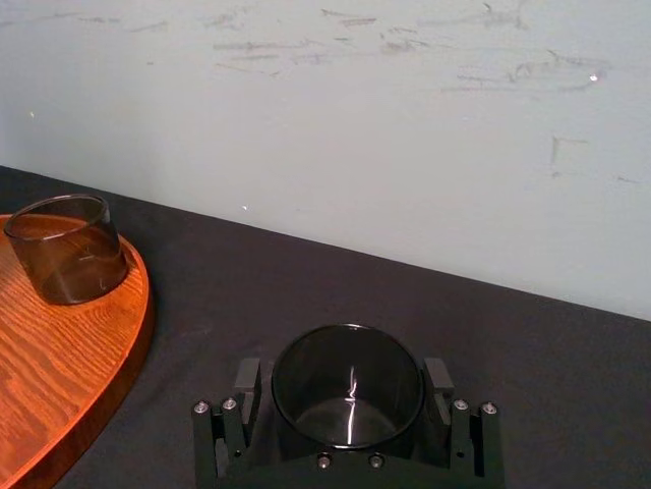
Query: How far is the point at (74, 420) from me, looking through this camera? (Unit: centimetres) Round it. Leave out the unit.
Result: 20
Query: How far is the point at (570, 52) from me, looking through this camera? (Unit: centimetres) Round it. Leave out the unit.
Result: 24
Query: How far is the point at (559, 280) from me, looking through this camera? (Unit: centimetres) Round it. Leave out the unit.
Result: 31
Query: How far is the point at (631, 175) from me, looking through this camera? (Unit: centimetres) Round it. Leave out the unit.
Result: 26
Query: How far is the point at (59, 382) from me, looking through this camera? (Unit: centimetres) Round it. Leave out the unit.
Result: 24
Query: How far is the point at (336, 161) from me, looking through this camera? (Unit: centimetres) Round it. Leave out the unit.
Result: 34
